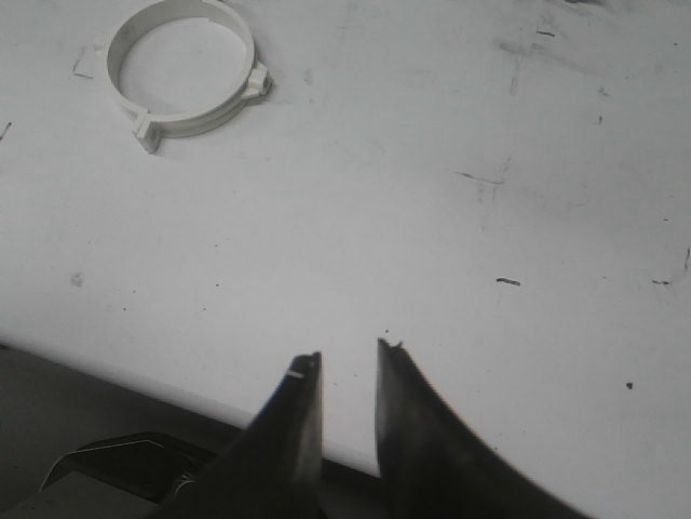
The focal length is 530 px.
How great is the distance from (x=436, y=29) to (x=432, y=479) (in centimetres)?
42.9

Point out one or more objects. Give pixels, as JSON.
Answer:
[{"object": "ring", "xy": [185, 67]}]

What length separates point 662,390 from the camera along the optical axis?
1.063 ft

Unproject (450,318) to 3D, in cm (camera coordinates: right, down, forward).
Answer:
(7.1, 4.6, 34.7)

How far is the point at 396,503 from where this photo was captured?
91 millimetres

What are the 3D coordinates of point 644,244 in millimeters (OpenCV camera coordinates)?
(202, -1, 359)

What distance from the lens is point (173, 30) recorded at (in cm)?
45.0

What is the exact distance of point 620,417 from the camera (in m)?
0.319

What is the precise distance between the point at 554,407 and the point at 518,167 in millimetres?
166

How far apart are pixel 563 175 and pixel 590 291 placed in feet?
0.282

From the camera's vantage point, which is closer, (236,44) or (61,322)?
(61,322)

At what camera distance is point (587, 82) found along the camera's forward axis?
16.14 inches

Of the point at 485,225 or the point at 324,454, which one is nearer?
the point at 324,454

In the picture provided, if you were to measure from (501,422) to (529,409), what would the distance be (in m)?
0.019

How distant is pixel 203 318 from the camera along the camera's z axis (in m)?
0.354

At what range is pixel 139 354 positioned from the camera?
34.6 centimetres

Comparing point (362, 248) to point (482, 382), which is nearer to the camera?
point (482, 382)

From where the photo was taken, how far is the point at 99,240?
0.379 m
